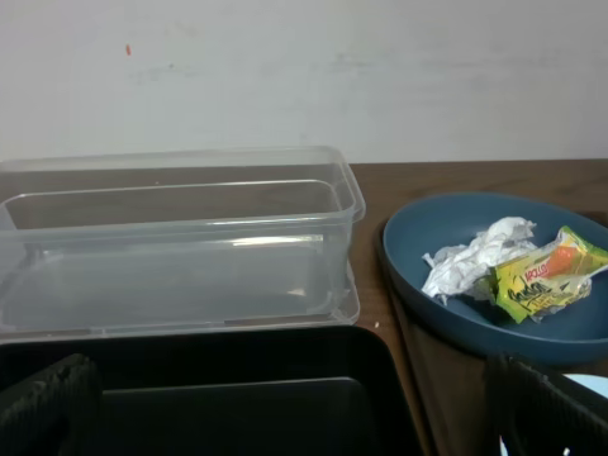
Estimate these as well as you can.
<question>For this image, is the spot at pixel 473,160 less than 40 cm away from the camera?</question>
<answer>No.</answer>
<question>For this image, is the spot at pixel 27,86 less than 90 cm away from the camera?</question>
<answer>Yes.</answer>
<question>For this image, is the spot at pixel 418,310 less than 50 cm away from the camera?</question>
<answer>Yes.</answer>
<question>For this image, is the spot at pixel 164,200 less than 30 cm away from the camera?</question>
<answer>No.</answer>
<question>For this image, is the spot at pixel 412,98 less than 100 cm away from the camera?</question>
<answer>Yes.</answer>
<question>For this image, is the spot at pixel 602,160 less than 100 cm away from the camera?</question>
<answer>Yes.</answer>
